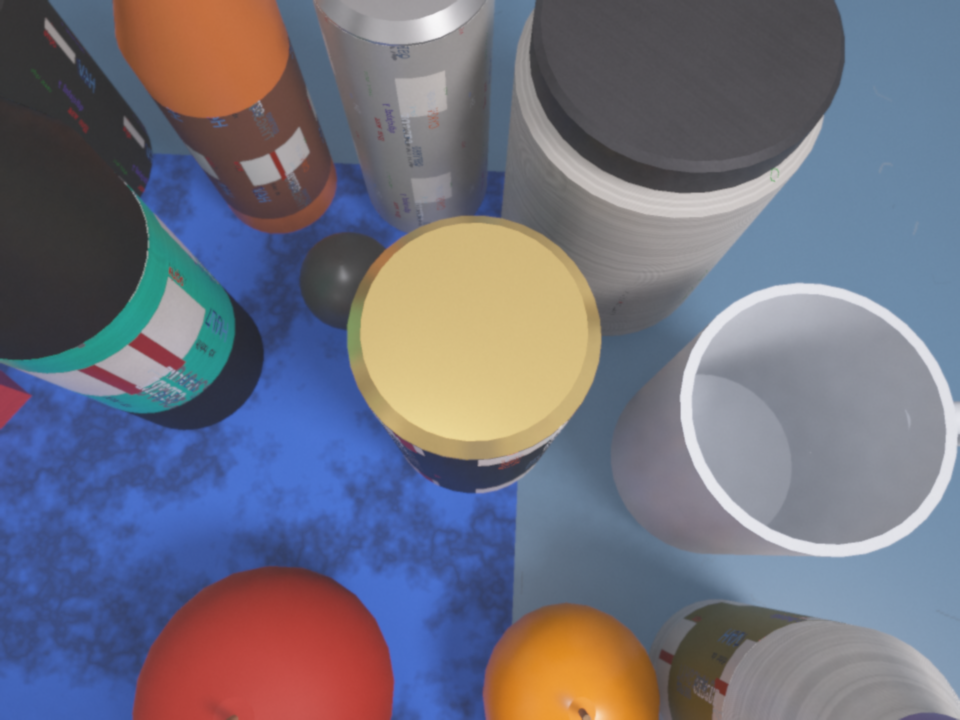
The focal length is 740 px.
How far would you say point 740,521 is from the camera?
0.195 m

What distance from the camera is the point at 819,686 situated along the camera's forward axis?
174 mm

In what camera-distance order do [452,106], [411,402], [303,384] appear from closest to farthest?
[411,402] → [452,106] → [303,384]

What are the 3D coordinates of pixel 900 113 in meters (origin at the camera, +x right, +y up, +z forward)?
(0.197, 0.116, 0.345)

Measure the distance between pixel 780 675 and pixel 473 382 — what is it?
0.105m

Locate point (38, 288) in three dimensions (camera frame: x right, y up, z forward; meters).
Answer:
(-0.100, 0.016, 0.167)

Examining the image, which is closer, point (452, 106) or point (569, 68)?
point (569, 68)

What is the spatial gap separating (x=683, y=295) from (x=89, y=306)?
201 mm

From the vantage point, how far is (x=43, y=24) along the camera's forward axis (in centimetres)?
24.3

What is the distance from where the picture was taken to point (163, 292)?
0.210 m

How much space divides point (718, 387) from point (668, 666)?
0.113 m

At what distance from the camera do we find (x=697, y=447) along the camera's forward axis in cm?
20.0

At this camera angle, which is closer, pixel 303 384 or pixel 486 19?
pixel 486 19

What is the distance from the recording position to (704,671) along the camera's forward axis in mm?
221

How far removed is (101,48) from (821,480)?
369 millimetres

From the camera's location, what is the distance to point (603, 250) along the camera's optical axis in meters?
0.227

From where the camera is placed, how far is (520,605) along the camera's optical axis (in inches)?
11.35
